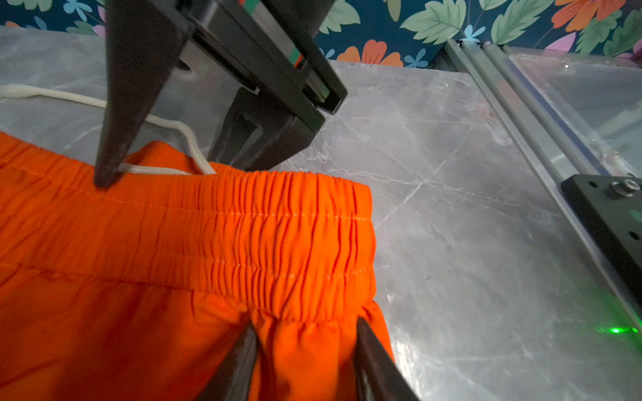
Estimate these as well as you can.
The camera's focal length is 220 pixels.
Prompt: Hey, the gripper's getting a bit close to the white drawstring located at (69,95) — which way should it scoot sideways to back off?
Response: Right

Prompt: Pretend the robot grabs the white drawstring located at (69,95) and brings it to the gathered waistband located at (278,236). Does the gripper carry it left or right in the frame?
Response: Right

Prompt: Which way, up or down in the image, would the gathered waistband located at (278,236) have to slide to end up at the white drawstring located at (69,95)?
Response: Up

Prompt: does moving the gathered waistband located at (278,236) to the white drawstring located at (69,95) mean bringing it closer to the camera or farther from the camera?
Response: Farther

